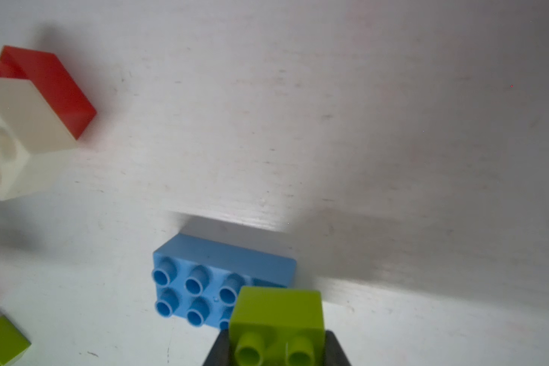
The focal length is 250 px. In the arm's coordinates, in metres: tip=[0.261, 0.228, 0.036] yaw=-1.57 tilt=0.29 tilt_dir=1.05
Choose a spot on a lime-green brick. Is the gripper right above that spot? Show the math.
Lime-green brick: at (277, 313)
Spot straight below the gripper: (274, 345)
Gap right in the picture ≈ 0.001 m
Gap up in the picture ≈ 0.017 m
Picture right, in the arm's axes = (cos(yaw), sin(yaw)) = (cos(-1.57), sin(-1.57)) = (0.001, -1.000)
Picture up, in the arm's axes = (-sin(yaw), cos(yaw)) = (1.000, 0.001)
Move = gap right · picture right + gap up · picture up = 0.001 · (0.001, -1.000) + 0.017 · (1.000, 0.001) = (0.017, -0.001) m
New position = tip + move = (0.261, 0.228) + (0.017, -0.001) = (0.278, 0.227) m
Distance to move = √(0.017² + (-0.001)²) = 0.017 m
Lined up (within 0.02 m)? 0.017 < 0.02, so yes
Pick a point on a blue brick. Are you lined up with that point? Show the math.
Blue brick: at (216, 261)
Spot straight below the gripper: (274, 345)
Gap right in the picture ≈ -0.031 m
Gap up in the picture ≈ 0.019 m
Picture right, in the arm's axes = (cos(yaw), sin(yaw)) = (cos(-1.57), sin(-1.57)) = (0.001, -1.000)
Picture up, in the arm's axes = (-sin(yaw), cos(yaw)) = (1.000, 0.001)
Move = gap right · picture right + gap up · picture up = -0.031 · (0.001, -1.000) + 0.019 · (1.000, 0.001) = (0.019, 0.031) m
New position = tip + move = (0.261, 0.228) + (0.019, 0.031) = (0.280, 0.259) m
Distance to move = √(0.019² + 0.031²) = 0.036 m
Lined up (within 0.02 m)? 0.036 ≥ 0.02, so no
